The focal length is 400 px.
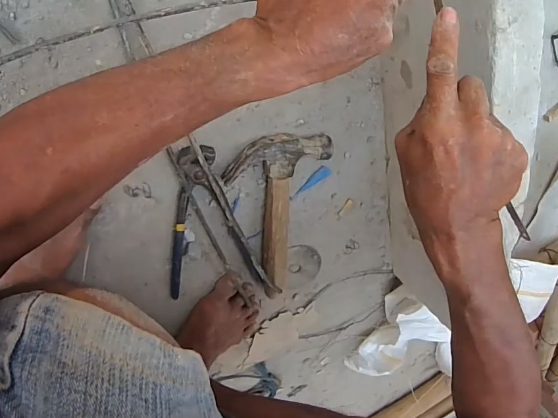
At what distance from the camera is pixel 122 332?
151 millimetres

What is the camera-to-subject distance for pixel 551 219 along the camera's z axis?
2.618 ft

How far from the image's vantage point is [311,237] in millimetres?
564

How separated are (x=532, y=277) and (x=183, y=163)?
0.704 m

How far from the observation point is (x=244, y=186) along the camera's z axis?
1.598 ft

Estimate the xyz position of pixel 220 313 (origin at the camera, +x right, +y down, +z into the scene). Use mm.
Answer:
(-82, 143, 538)

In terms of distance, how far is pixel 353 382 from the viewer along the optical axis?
84.2cm

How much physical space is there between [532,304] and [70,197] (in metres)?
0.884

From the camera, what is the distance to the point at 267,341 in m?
0.645

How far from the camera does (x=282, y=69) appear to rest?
0.708 feet

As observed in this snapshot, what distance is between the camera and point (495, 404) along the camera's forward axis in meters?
0.256

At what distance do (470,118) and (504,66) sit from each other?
0.117 meters

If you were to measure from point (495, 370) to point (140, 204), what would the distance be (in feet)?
1.307

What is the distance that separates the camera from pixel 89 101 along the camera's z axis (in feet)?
0.613

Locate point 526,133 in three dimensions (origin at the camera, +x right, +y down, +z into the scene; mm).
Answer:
(239, -69, 332)

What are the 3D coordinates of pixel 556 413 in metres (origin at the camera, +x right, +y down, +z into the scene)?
(0.745, 0.618, 0.836)
